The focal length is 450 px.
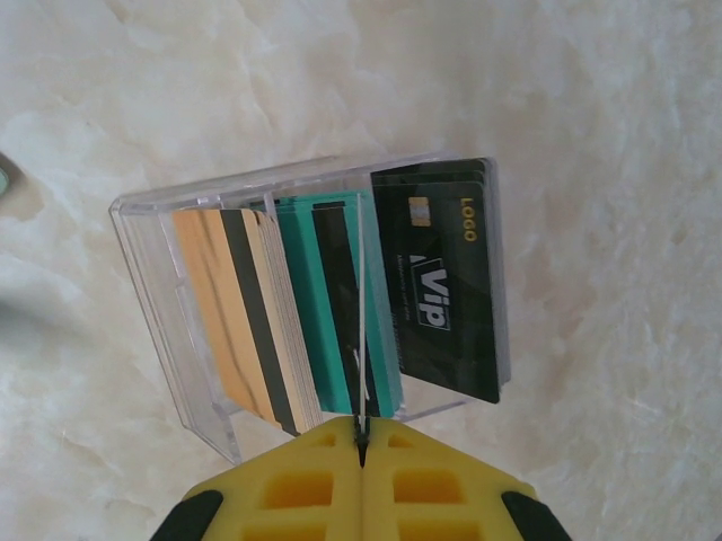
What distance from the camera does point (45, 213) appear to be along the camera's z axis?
0.531 feet

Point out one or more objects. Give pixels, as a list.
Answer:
- clear box (152, 271)

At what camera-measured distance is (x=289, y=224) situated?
15.1 cm

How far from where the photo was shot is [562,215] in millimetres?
270

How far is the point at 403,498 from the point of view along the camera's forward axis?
7.2 centimetres

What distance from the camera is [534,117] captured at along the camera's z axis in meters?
0.24

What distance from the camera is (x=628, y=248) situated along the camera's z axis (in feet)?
0.99

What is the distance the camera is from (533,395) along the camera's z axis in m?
0.29

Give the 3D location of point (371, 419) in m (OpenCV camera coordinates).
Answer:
(0.002, 0.029, 0.088)

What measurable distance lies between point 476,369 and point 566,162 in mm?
157

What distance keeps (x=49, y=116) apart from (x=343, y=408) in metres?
0.15

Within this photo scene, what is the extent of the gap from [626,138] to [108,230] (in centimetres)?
29.4

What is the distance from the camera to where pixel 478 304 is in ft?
0.53

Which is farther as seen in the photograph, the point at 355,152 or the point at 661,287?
the point at 661,287

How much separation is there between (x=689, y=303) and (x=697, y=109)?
14.8cm

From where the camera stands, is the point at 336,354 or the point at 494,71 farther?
the point at 494,71

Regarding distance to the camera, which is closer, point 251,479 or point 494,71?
point 251,479

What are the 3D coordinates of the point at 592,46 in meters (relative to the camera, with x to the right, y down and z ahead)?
(0.132, -0.130, 0.250)
